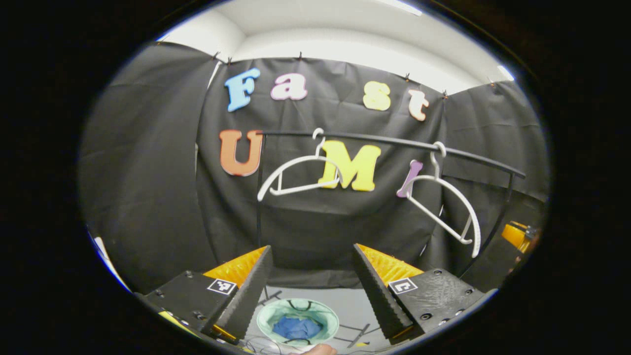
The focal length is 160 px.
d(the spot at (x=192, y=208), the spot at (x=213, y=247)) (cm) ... 39.0
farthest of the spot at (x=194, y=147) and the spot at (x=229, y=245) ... spot at (x=229, y=245)
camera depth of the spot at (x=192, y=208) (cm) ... 63.7
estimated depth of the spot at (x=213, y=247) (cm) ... 81.2
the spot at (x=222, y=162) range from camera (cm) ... 78.2
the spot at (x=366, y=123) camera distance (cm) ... 79.4
